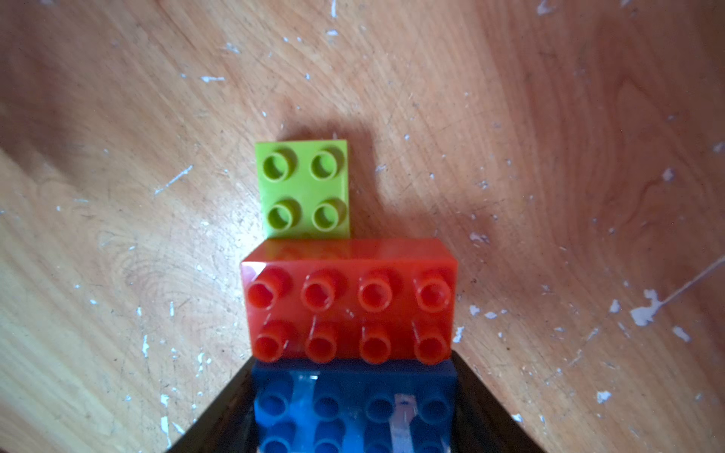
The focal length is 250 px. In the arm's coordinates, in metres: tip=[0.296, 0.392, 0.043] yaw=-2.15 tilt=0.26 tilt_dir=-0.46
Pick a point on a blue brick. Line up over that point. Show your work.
Blue brick: pixel (310, 423)
Spot straight below the gripper: (356, 366)
Gap right in the image: about -0.012 m
Gap up in the image: about 0.002 m
Image right, in the arm's axes = (cos(yaw), sin(yaw)) = (cos(-2.15), sin(-2.15)) = (-0.547, -0.837)
Image up, in the arm's axes = (-sin(yaw), cos(yaw)) = (0.837, -0.547)
Move = gap right * image right + gap up * image up = -0.012 * (-0.547, -0.837) + 0.002 * (0.837, -0.547) = (0.008, 0.009) m
Goal = tip + move = (0.296, 0.392) + (0.008, 0.009) = (0.304, 0.401) m
Distance to move = sqrt(0.008^2 + 0.009^2) = 0.012 m
Already lined up (within 0.02 m)? 0.012 < 0.02, so yes
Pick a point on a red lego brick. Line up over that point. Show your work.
Red lego brick: pixel (341, 298)
Spot straight below the gripper: (356, 366)
Gap right in the image: about -0.005 m
Gap up in the image: about 0.033 m
Image right, in the arm's axes = (cos(yaw), sin(yaw)) = (cos(-2.15), sin(-2.15)) = (-0.547, -0.837)
Image up, in the arm's axes = (-sin(yaw), cos(yaw)) = (0.837, -0.547)
Move = gap right * image right + gap up * image up = -0.005 * (-0.547, -0.837) + 0.033 * (0.837, -0.547) = (0.030, -0.014) m
Goal = tip + move = (0.296, 0.392) + (0.030, -0.014) = (0.326, 0.378) m
Distance to move = sqrt(0.030^2 + (-0.014)^2) = 0.033 m
Already lined up (within 0.02 m)? 0.033 >= 0.02, so no
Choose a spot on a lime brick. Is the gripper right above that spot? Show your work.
Lime brick: pixel (300, 168)
Spot straight below the gripper: (356, 366)
Gap right in the image: about -0.020 m
Gap up in the image: about 0.067 m
Image right, in the arm's axes = (cos(yaw), sin(yaw)) = (cos(-2.15), sin(-2.15)) = (-0.547, -0.837)
Image up, in the arm's axes = (-sin(yaw), cos(yaw)) = (0.837, -0.547)
Move = gap right * image right + gap up * image up = -0.020 * (-0.547, -0.837) + 0.067 * (0.837, -0.547) = (0.067, -0.020) m
Goal = tip + move = (0.296, 0.392) + (0.067, -0.020) = (0.363, 0.372) m
Distance to move = sqrt(0.067^2 + (-0.020)^2) = 0.070 m
Lined up (within 0.02 m)? 0.070 >= 0.02, so no
